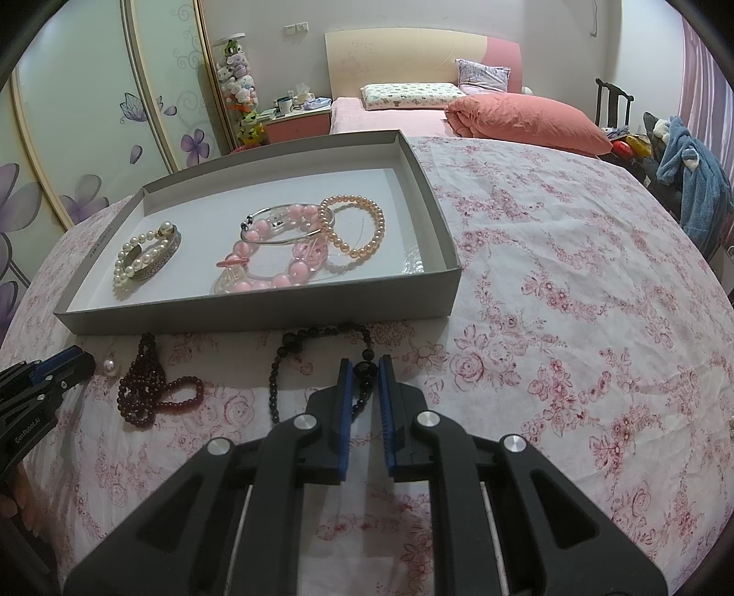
### depth from camera for the point at x=172, y=329
Give it in centimeters. Roughly is fine.
Roughly 14 centimeters

### Report the depth value at the point at x=330, y=291. Give it in centimeters. Roughly is fine.
Roughly 12 centimeters

### Roughly how far is the point at x=416, y=120 from the point at x=281, y=334 in the actual scene? Give it in centimeters. Roughly is fine.
Roughly 147 centimeters

### Is the point at x=281, y=334 farther from the camera than the point at x=546, y=454, or is it the other way around?
The point at x=281, y=334

### In three-dimensional space, how far apart are the point at x=172, y=329 and the point at x=330, y=291? Give it in centimeters. Roughly is fine.
Roughly 11 centimeters

